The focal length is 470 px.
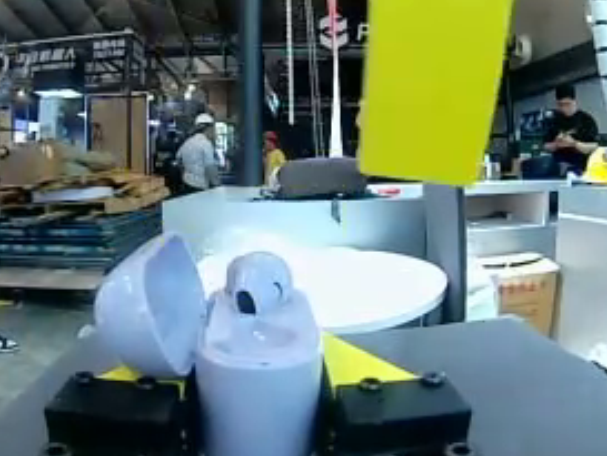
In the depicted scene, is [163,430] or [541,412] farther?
[541,412]

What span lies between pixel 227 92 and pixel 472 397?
554.9 cm

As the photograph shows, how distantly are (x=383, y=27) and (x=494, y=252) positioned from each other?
2.638m

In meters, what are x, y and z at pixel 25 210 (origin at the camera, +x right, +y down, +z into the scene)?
(-1.984, -0.074, 2.945)

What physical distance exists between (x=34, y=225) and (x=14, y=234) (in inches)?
7.12

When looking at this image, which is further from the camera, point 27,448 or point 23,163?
point 23,163

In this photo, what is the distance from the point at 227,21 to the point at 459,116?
236.54 inches

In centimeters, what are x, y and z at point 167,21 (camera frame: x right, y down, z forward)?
(-174.4, -266.3, 546.2)

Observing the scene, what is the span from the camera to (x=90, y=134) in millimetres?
4996

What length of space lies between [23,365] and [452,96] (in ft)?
7.394

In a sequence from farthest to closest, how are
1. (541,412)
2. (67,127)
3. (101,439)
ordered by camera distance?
(67,127) > (541,412) > (101,439)

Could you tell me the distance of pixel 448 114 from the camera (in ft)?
0.313

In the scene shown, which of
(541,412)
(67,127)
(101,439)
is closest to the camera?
(101,439)

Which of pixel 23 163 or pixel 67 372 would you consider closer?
pixel 67 372

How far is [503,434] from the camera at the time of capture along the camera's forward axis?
1.265 feet

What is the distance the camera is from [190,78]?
17.677 feet

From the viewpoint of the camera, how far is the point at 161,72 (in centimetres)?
543.2

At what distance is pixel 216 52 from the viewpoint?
551.4 centimetres

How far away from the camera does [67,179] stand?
10.065 feet

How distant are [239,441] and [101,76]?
5.890 metres

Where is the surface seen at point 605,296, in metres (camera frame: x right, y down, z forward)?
(1.416, 0.371, 1.852)

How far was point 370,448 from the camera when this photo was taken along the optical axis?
0.081 meters

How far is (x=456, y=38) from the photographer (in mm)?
86
